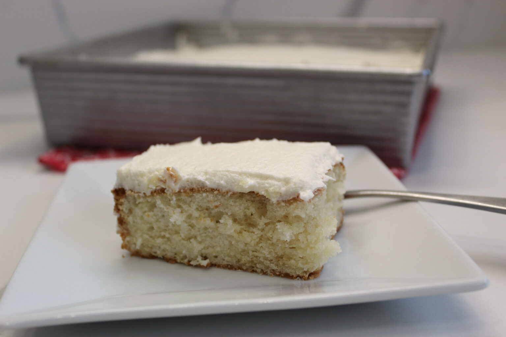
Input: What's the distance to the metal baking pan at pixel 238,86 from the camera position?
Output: 37.3 cm.
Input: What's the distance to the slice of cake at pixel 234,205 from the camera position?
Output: 28.4 cm.
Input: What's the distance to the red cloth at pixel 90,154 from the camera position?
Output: 40.5 cm.
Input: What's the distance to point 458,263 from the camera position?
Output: 26.1 cm.
